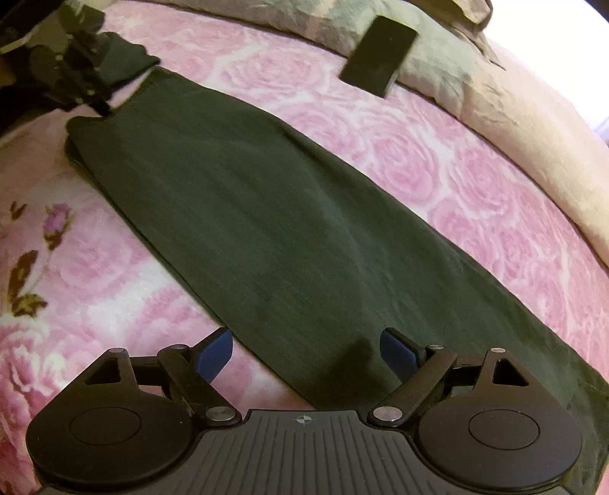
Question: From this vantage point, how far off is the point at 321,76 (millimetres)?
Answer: 318 millimetres

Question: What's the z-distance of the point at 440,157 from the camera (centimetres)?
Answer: 30.2 centimetres

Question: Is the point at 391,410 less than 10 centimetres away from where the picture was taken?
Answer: yep

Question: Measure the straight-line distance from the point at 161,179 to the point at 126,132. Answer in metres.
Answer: 0.081 metres

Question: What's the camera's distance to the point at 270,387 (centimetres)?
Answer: 17.4 centimetres

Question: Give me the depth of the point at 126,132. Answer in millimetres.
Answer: 220 millimetres

